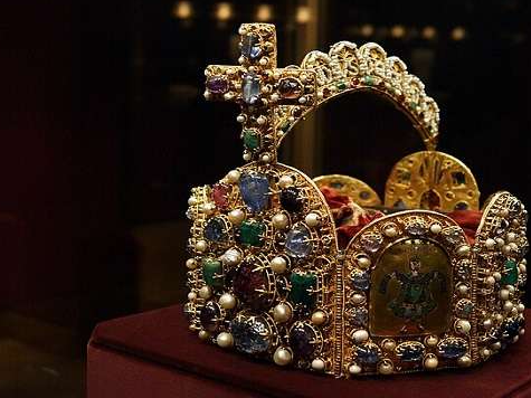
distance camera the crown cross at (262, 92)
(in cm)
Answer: 95.5 cm
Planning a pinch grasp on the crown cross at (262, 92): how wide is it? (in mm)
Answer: 80 mm
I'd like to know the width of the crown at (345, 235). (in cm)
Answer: 22.6 cm
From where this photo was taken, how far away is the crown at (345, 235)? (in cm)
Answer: 100.4 cm
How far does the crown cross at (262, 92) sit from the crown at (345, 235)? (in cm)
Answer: 13.0 cm
